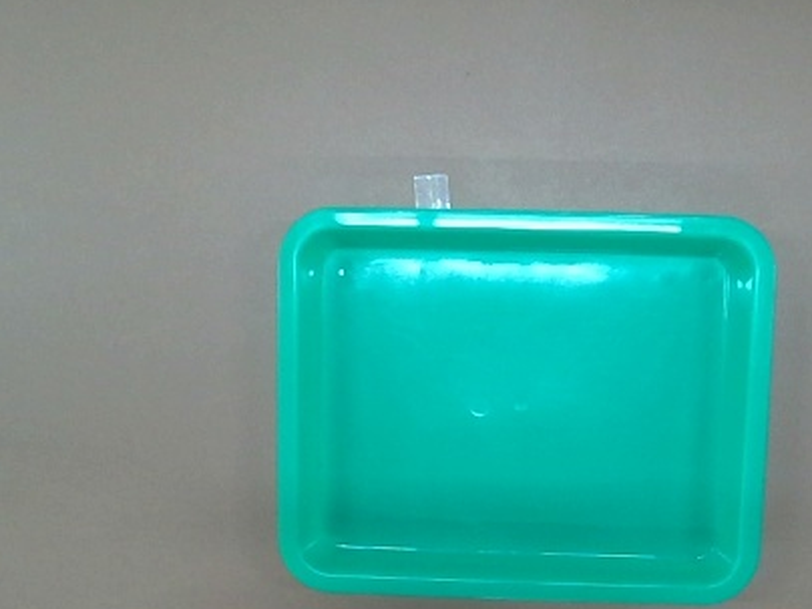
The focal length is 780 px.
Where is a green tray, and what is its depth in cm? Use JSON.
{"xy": [521, 402], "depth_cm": 55.5}
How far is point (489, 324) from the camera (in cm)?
55.0
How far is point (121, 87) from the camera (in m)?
0.543
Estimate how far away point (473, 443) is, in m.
0.559
